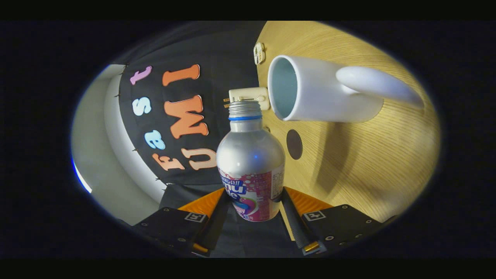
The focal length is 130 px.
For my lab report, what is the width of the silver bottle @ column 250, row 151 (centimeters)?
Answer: 6.0 cm
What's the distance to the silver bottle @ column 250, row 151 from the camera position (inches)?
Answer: 3.9 in
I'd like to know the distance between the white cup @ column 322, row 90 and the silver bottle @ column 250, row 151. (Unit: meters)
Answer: 0.075 m
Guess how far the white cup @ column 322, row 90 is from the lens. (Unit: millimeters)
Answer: 67 mm
